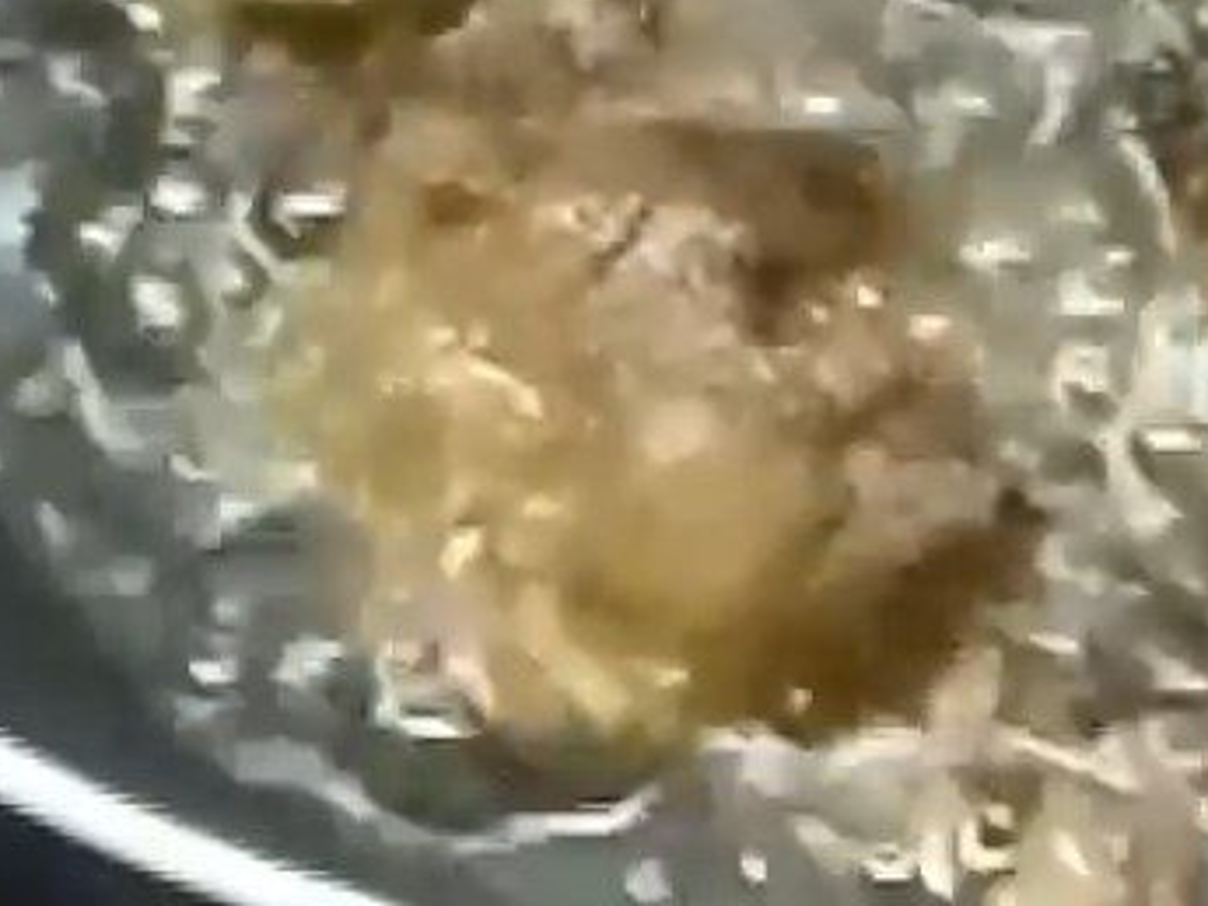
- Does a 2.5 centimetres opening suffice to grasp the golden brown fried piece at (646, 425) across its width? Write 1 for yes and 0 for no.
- 0
